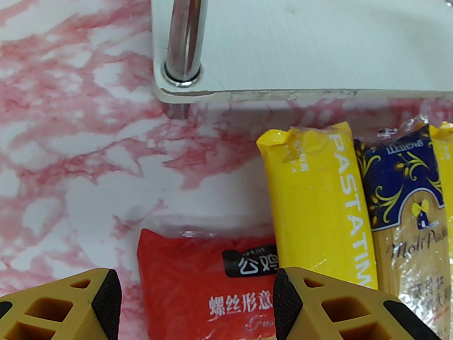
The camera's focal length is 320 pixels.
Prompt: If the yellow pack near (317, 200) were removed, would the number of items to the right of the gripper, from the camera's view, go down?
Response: Yes.

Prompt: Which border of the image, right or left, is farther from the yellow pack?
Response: Left.

